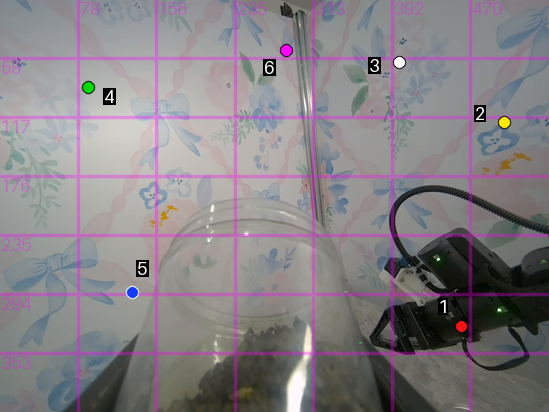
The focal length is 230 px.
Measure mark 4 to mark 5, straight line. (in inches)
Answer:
~17.0 inches
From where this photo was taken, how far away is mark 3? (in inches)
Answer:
~25.6 inches
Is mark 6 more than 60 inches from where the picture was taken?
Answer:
no
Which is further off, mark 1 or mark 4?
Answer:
mark 4
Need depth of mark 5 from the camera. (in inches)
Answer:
~20.3 inches
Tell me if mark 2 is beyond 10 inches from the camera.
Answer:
yes
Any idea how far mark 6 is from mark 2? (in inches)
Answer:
~24.5 inches
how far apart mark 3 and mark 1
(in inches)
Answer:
~23.7 inches
